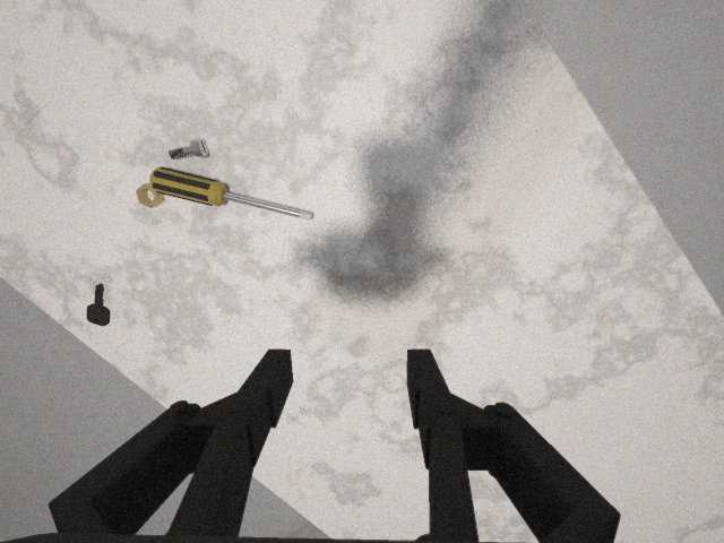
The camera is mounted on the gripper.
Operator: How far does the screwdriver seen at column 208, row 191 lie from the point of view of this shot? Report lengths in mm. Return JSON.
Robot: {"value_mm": 296}
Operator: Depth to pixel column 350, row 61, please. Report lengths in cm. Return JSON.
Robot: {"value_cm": 27.5}
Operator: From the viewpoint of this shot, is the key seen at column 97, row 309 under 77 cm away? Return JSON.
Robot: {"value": true}
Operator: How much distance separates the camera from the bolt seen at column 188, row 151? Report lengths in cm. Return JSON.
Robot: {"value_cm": 29.5}
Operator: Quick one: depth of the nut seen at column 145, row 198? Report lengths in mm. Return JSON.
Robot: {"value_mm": 318}
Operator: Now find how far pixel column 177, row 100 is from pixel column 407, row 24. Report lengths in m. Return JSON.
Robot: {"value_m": 0.202}
